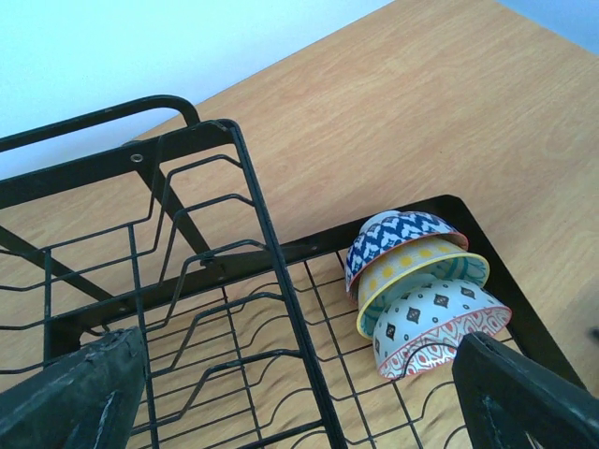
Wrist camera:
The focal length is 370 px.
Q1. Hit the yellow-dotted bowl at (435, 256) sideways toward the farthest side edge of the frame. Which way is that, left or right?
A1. left

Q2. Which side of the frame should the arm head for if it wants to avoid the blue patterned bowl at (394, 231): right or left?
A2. left

